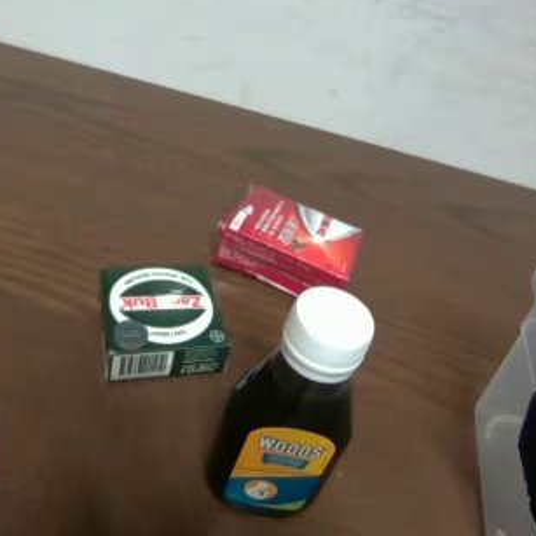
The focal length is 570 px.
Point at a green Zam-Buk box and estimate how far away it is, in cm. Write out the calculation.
Position in the image: (168, 341)
Edge pixels: (104, 324), (221, 317)
Apparent span = √((221 - 104)² + (324 - 317)²) = 117 px
Actual span ≈ 6.1 cm
Distance from the camera = focal length × actual span / apparent span = 570 × 6.1 / 117 = 29.7 cm
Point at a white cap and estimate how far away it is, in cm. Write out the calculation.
Position in the image: (330, 325)
Edge pixels: (305, 377), (347, 293)
Apparent span = √((347 - 305)² + (377 - 293)²) = 94 px
Actual span ≈ 3.4 cm
Distance from the camera = focal length × actual span / apparent span = 570 × 3.4 / 94 = 20.6 cm
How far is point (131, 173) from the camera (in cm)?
45.4
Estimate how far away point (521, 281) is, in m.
0.452
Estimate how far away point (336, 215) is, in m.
0.471
